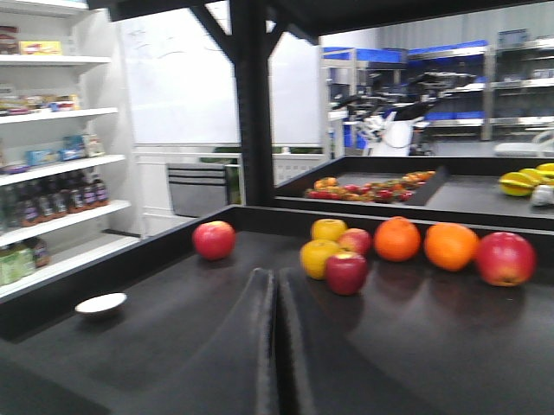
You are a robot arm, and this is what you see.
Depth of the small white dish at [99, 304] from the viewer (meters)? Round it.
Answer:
0.76 m
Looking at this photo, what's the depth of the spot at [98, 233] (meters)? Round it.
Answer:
3.13 m
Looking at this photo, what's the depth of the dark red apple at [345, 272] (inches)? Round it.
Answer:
30 in
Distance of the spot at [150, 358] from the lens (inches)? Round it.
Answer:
25 in
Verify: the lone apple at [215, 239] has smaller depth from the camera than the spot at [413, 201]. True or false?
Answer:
true
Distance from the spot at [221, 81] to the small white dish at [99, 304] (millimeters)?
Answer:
1507 mm
